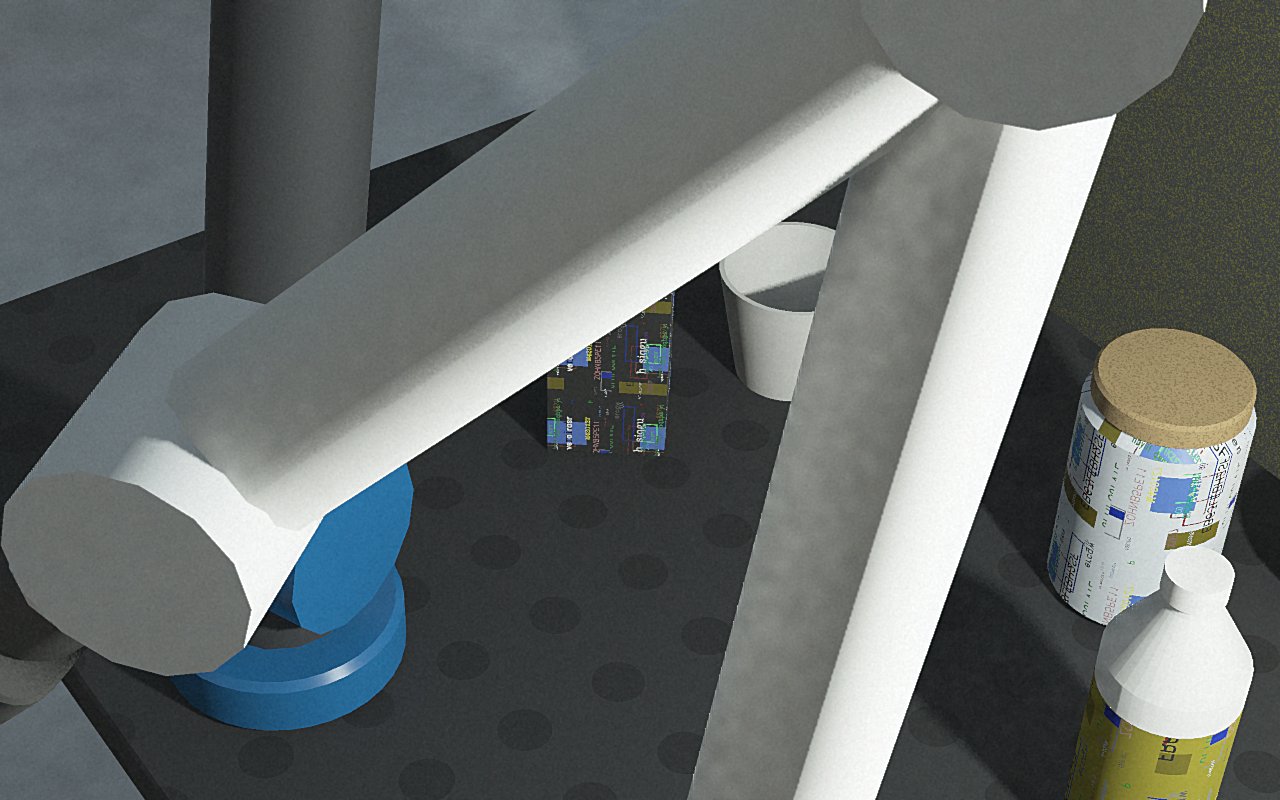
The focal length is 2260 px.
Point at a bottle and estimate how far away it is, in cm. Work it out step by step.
Position in the image: (1165, 690)
Opposite edges: (1095, 664), (1245, 699)
Size in the image = sqrt((1245 - 1095)**2 + (699 - 664)**2) = 154 px
True size ~ 6.7 cm
Depth = focal length * true size / size in the image = 2260 * 6.7 / 154 = 98.3 cm
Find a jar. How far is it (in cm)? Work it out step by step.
Position in the image: (1149, 465)
Opposite edges: (1067, 461), (1236, 496)
Size in the image = sqrt((1236 - 1067)**2 + (496 - 461)**2) = 173 px
True size ~ 8.6 cm
Depth = focal length * true size / size in the image = 2260 * 8.6 / 173 = 112.3 cm
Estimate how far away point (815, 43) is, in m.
0.49
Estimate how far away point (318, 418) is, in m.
0.57
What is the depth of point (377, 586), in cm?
112.6
